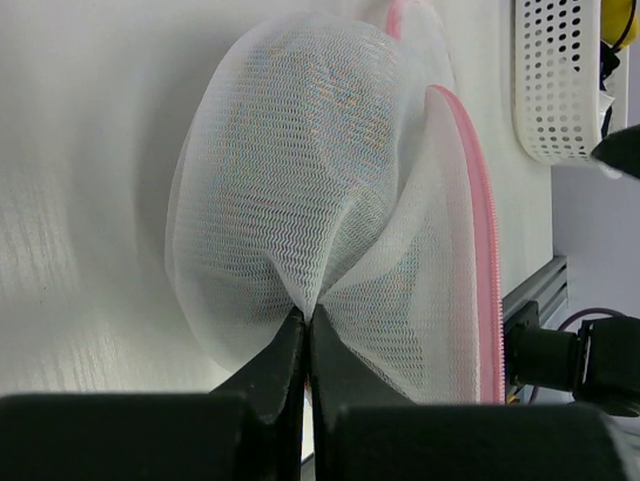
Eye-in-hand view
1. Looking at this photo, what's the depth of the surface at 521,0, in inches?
19.9 inches.
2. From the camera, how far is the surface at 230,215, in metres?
0.139 metres.
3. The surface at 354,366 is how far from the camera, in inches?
3.7 inches.
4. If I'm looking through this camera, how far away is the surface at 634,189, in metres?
0.673 metres.
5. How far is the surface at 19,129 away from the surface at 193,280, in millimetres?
74 millimetres.
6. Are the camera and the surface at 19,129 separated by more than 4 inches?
Yes.
